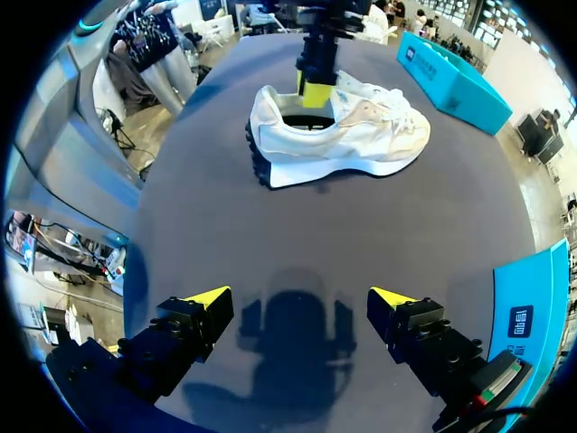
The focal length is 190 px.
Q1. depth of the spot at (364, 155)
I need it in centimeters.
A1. It's roughly 21.2 cm from the lens.

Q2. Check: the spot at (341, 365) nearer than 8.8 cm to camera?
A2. no

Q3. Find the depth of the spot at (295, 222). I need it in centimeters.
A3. 23.5 cm from the camera.

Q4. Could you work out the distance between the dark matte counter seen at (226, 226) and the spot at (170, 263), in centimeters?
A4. roughly 10.1 cm

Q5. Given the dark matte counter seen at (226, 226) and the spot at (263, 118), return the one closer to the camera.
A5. Closer: the spot at (263, 118)

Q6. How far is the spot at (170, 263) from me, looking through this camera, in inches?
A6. Its depth is about 8.8 in.

